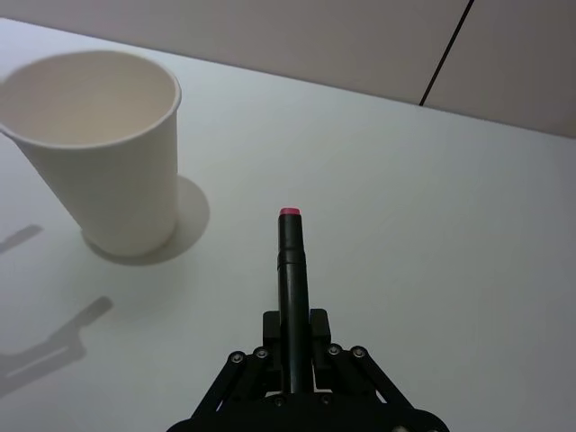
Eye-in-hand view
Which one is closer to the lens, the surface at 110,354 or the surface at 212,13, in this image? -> the surface at 110,354
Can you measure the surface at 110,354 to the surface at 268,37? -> 14 inches
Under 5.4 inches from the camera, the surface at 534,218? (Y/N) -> N
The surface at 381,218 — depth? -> 12 inches
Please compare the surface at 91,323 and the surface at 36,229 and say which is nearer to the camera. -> the surface at 91,323
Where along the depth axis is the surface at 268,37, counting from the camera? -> 16 inches
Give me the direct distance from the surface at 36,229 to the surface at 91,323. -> 3 inches
